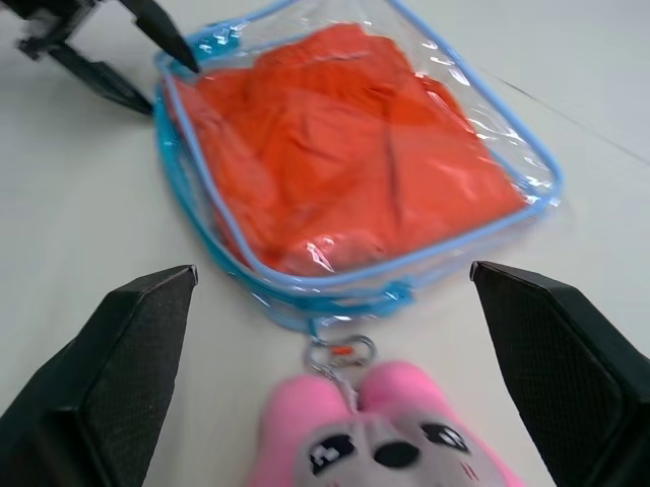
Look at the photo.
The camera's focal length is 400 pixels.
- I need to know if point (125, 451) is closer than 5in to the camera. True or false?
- true
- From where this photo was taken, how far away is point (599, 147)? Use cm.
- That's 27.7cm.
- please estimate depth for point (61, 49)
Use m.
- Depth: 0.252m.
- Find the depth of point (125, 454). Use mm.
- About 63mm from the camera.
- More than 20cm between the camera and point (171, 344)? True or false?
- false
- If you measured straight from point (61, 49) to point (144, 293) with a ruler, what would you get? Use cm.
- Approximately 25.7cm.
